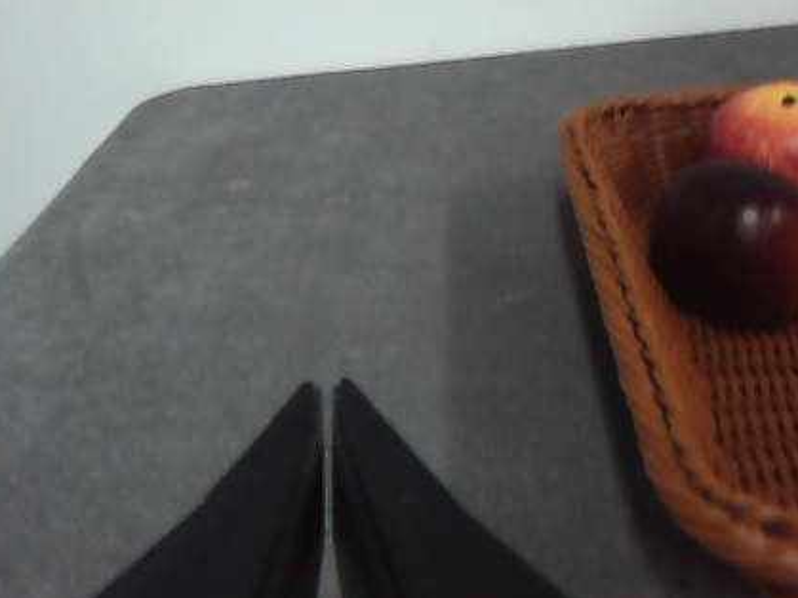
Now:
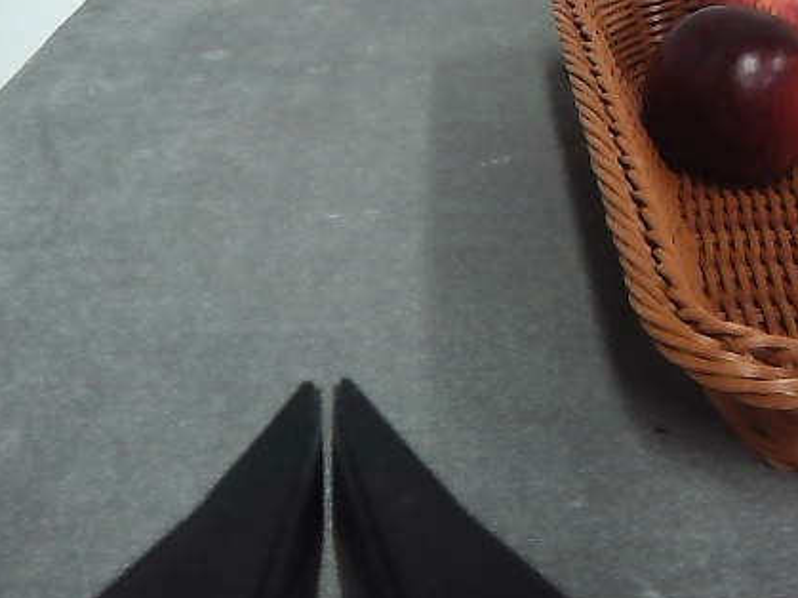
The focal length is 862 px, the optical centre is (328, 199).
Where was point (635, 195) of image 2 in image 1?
[644, 354]
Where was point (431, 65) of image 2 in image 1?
[446, 196]
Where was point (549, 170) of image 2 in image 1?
[563, 307]
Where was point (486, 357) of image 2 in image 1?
[508, 506]
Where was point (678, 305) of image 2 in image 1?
[689, 473]
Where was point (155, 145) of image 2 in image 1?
[182, 279]
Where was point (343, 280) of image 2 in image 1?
hidden
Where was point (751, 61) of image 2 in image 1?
[750, 214]
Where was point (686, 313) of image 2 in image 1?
[696, 481]
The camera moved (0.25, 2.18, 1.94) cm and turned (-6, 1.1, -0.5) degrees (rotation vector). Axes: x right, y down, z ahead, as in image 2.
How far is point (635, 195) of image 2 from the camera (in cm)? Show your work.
Same point in image 1: (644, 354)
Lens distortion: small
With the camera's turn undone = (644, 354) rotated by (6, -1.1, 0.5) degrees = (620, 264)
Shift in y = 264 - 195 = 69 px
Pixels from centre = 264 - 199 = 65 px
Depth = (focal length * move down - pixels from centre * move ahead) / shift = (862 * 2.18 - 65 * 1.94) / 69 = (1879.16 - 126.1) / 69 = 1753.06 / 69 = 25.4 cm
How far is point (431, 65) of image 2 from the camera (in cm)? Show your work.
Same point in image 1: (446, 196)
Lens distortion: small
With the camera's turn undone = (446, 196) rotated by (6, -1.1, 0.5) degrees = (430, 106)
Shift in y = 106 - 65 = 41 px
Pixels from centre = 106 - 199 = -93 px
Depth = (focal length * move down - pixels from centre * move ahead) / shift = (862 * 2.18 - (-93) * 1.94) / 41 = (1879.16 - (-180.42)) / 41 = 2059.58 / 41 = 50.2 cm
